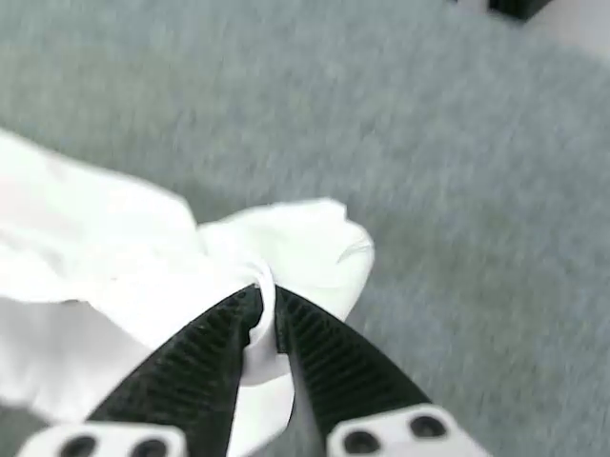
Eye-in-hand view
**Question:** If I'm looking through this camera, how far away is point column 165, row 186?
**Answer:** Around 12.3 inches

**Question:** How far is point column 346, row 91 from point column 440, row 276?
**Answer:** Around 6.2 inches

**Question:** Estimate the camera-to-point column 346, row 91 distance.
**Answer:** Around 13.3 inches

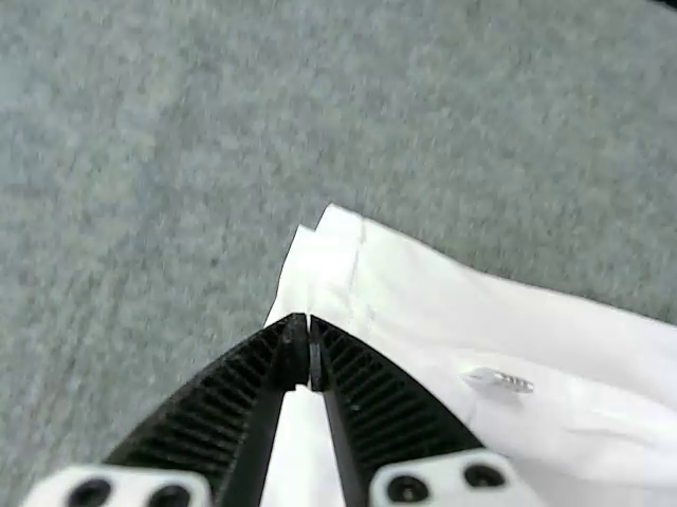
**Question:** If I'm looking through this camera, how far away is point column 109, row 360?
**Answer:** Around 9.0 inches

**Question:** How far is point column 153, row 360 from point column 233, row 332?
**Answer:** Around 1.5 inches

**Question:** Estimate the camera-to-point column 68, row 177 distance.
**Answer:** Around 9.6 inches

